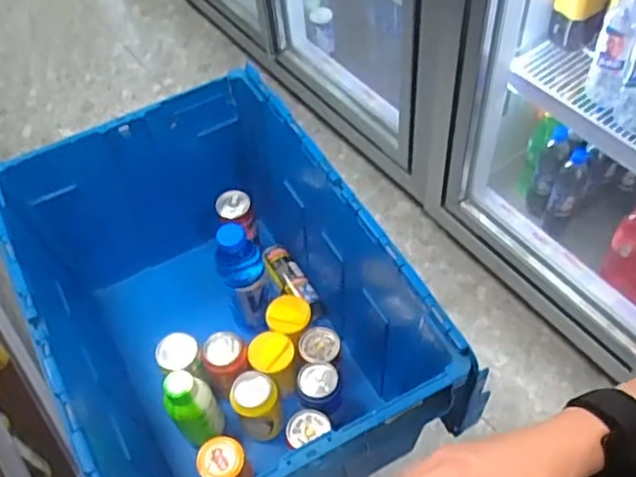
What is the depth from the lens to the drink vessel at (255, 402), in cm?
92.5
